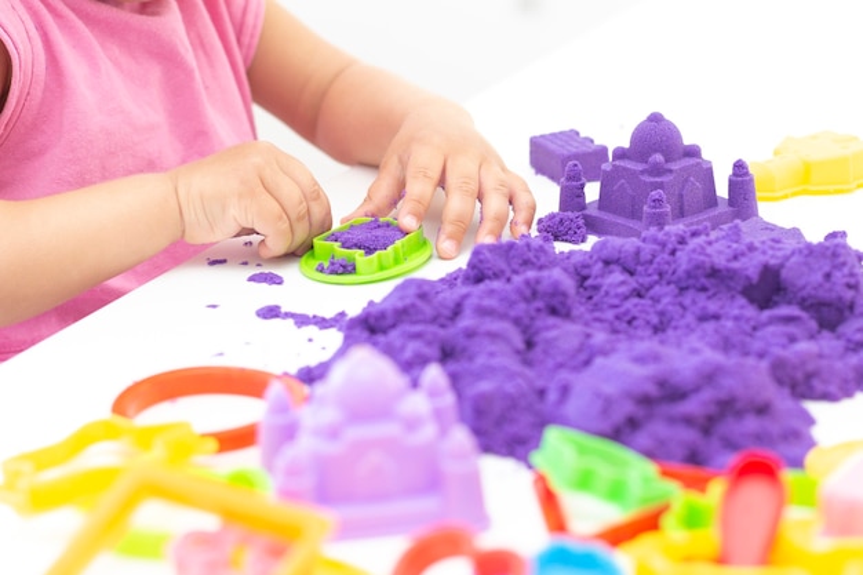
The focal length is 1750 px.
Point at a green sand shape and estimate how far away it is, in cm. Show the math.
Position in the image: (363, 262)
Edge pixels: (299, 264), (432, 250)
Apparent size = √((432 − 299)² + (264 − 250)²) = 134 px
Actual size ≈ 6.7 cm
Distance from the camera = focal length × actual size ÷ apparent size = 1750 × 6.7 ÷ 134 = 87.5 cm
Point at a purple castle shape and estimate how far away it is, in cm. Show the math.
Position in the image: (375, 450)
Edge pixels: (265, 414), (480, 483)
Apparent size = √((480 − 265)² + (483 − 414)²) = 226 px
Actual size ≈ 8.0 cm
Distance from the camera = focal length × actual size ÷ apparent size = 1750 × 8.0 ÷ 226 = 61.9 cm
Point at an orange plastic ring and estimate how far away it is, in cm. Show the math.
Position in the image: (203, 388)
Edge pixels: (119, 395), (305, 396)
Apparent size = √((305 − 119)² + (396 − 395)²) = 186 px
Actual size ≈ 7.8 cm
Distance from the camera = focal length × actual size ÷ apparent size = 1750 × 7.8 ÷ 186 = 73.4 cm
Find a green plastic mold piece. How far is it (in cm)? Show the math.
Position in the image: (600, 469)
Edge pixels: (539, 447), (673, 495)
Apparent size = √((673 − 539)² + (495 − 447)²) = 142 px
Actual size ≈ 5.0 cm
Distance from the camera = focal length × actual size ÷ apparent size = 1750 × 5.0 ÷ 142 = 61.6 cm
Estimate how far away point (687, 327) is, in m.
0.725
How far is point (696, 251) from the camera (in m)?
0.755
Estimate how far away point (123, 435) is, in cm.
67.1
